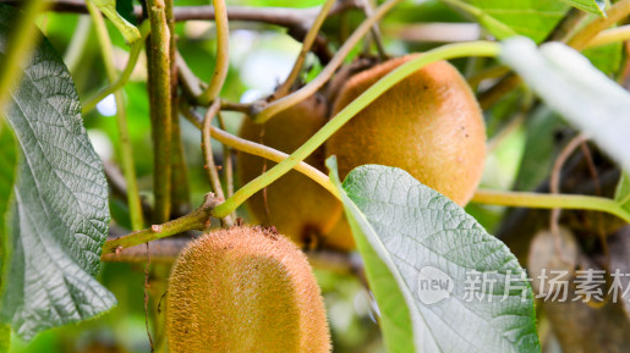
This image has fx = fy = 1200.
**Find the depth of the leaf underside near (x=448, y=331). In centimeters, please.**
29.2cm

